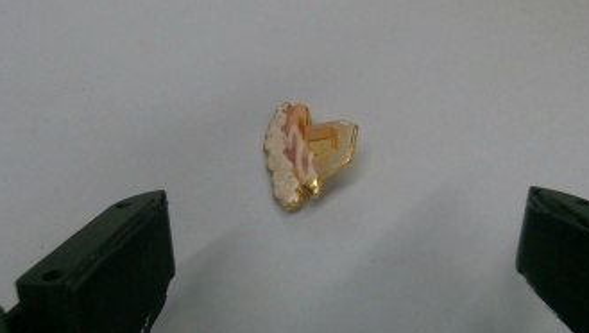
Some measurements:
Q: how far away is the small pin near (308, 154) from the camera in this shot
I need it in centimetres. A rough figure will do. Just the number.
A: 12
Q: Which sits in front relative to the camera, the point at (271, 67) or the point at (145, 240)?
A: point at (145, 240)
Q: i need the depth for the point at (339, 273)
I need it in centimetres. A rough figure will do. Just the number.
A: 11
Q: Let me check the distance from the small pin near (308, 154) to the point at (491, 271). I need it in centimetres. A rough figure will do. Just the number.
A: 7
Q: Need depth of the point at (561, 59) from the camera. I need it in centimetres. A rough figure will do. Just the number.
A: 16
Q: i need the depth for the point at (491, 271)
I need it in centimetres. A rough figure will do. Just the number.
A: 11
